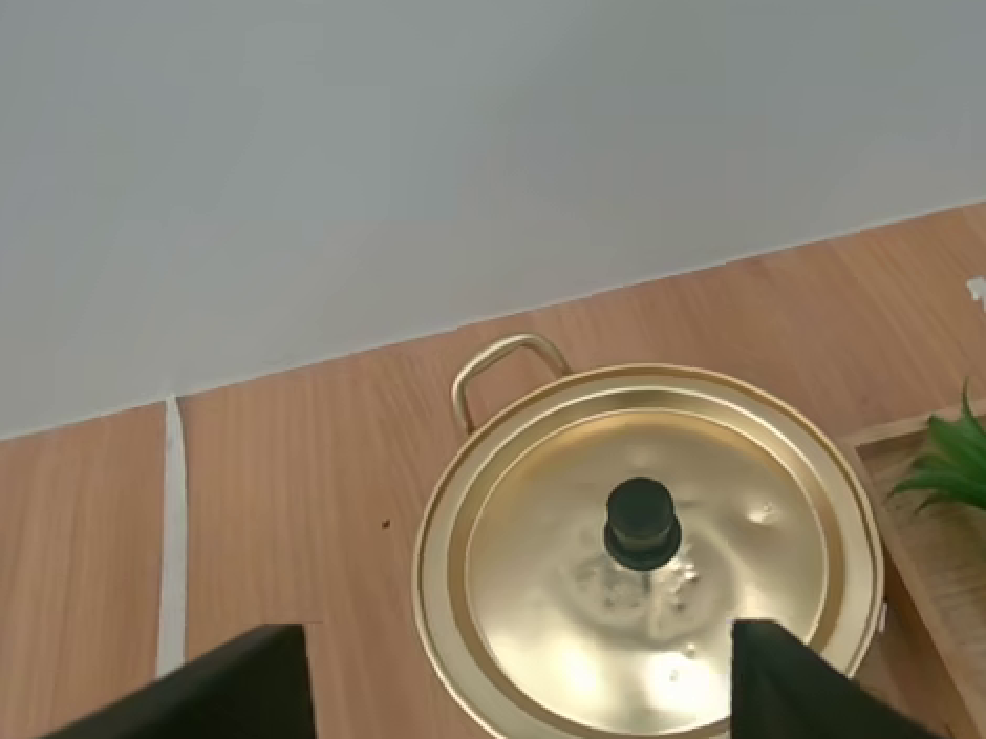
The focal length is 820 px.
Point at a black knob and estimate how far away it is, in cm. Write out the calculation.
Pixel: (640, 519)
Opposite edges: (642, 477), (642, 572)
Size in pixels = 572 - 477 = 95 px
Real size ~ 3.5 cm
Depth = focal length * real size / size in pixels = 820 * 3.5 / 95 = 30.2 cm
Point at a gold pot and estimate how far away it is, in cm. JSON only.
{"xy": [647, 563], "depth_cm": 29.1}
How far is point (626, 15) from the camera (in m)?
0.348
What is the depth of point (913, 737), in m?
0.077
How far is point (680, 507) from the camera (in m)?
0.307
